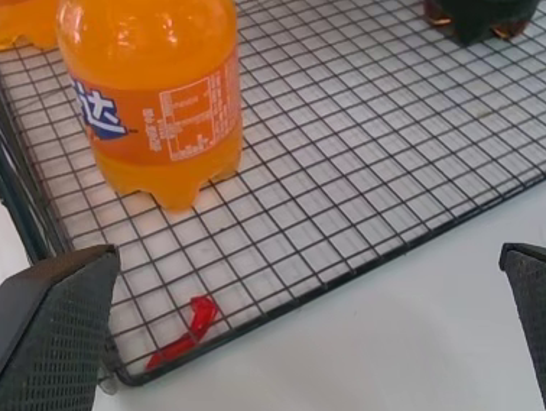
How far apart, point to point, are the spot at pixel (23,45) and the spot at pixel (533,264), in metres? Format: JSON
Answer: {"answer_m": 0.296}
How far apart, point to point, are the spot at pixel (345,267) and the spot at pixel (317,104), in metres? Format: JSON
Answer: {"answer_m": 0.096}
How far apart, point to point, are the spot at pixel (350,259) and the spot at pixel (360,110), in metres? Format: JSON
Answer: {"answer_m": 0.087}
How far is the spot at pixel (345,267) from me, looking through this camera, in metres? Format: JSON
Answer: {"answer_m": 0.216}
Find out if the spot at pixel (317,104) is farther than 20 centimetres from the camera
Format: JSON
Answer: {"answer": true}
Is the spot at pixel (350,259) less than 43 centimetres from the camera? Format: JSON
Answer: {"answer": true}
